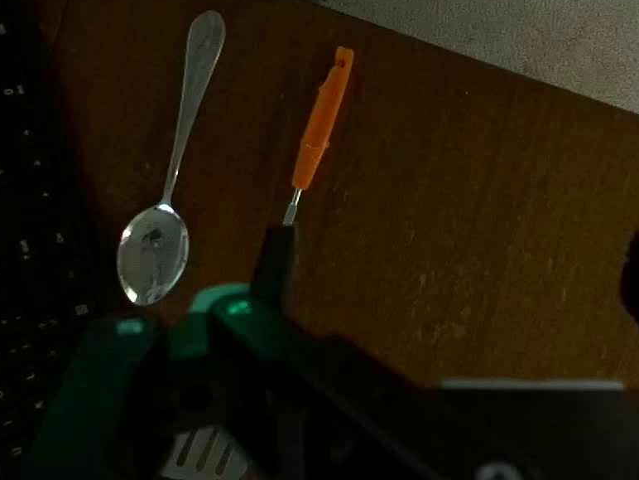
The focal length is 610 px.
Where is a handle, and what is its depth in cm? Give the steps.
Pixel: (329, 99)
Edges: (299, 188), (346, 48)
Apparent span = √((346 − 299)² + (188 − 48)²) = 148 px
Actual span ≈ 10.4 cm
Depth = focal length × actual span / apparent span = 610 × 10.4 / 148 = 42.9 cm
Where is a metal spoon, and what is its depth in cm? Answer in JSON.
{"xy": [152, 246], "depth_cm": 40.7}
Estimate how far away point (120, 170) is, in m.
0.405
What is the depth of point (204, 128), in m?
0.416
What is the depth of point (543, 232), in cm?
47.9
